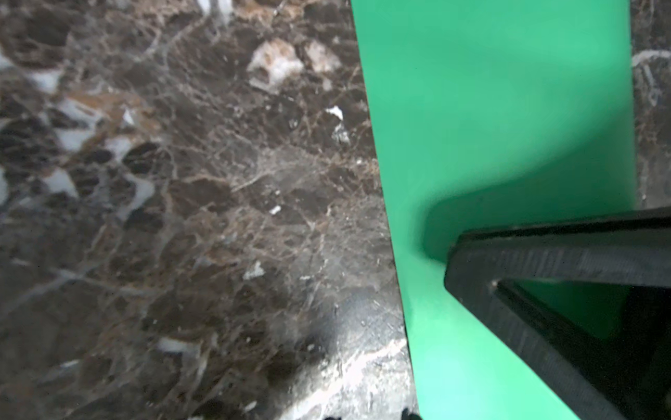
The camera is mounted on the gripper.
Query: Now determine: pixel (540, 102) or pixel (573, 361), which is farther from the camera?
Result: pixel (540, 102)
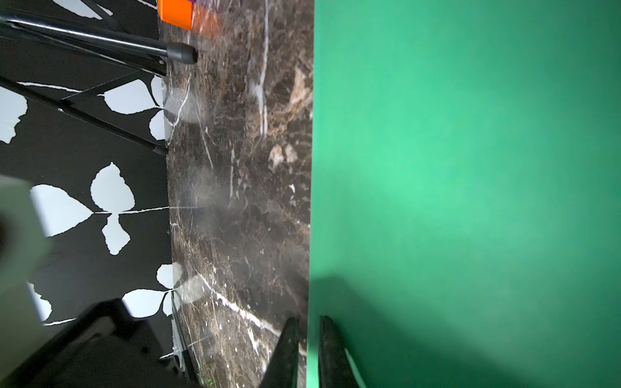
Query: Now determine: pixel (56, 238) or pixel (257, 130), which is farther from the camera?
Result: pixel (56, 238)
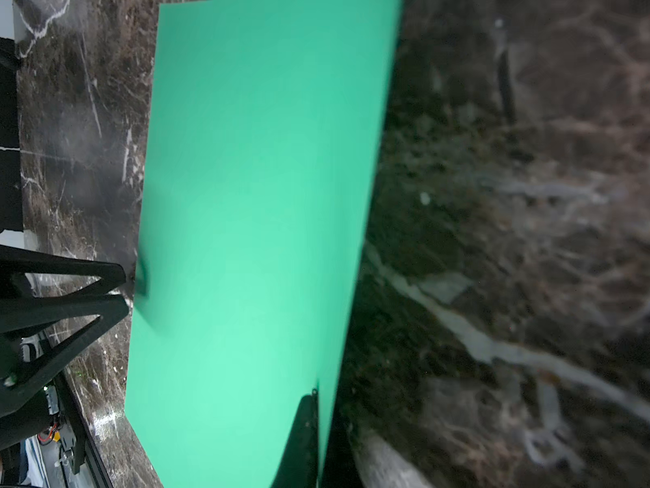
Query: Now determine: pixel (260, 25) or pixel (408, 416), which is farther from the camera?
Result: pixel (260, 25)
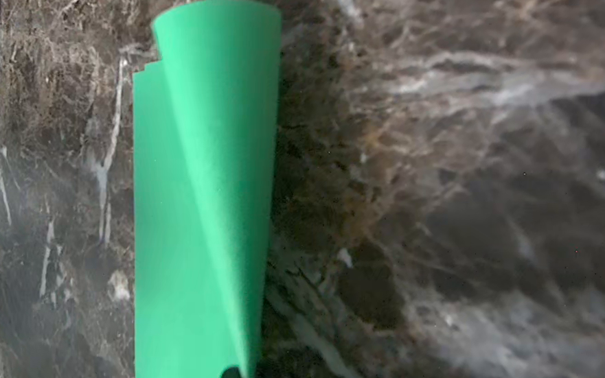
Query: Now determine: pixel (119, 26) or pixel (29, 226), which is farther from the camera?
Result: pixel (29, 226)
